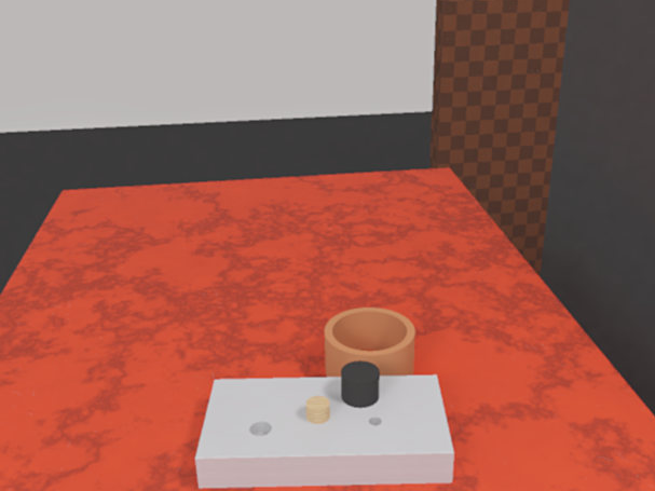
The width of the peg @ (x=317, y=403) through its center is 21 mm.
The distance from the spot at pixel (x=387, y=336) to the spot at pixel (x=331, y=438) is 186 mm.
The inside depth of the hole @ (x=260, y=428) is 12 mm.
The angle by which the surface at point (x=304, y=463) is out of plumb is 0 degrees.
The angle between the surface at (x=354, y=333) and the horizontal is 90 degrees.
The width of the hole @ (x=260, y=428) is 19 mm.
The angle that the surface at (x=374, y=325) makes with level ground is 90 degrees.
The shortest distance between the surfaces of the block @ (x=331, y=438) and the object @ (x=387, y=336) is 11 mm.
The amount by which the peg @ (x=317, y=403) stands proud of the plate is 15 mm.
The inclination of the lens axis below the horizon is 25 degrees.
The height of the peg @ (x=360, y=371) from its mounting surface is 27 mm.
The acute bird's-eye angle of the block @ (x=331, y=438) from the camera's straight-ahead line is 89 degrees.
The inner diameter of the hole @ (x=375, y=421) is 12 mm.
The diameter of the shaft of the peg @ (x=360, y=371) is 35 mm.
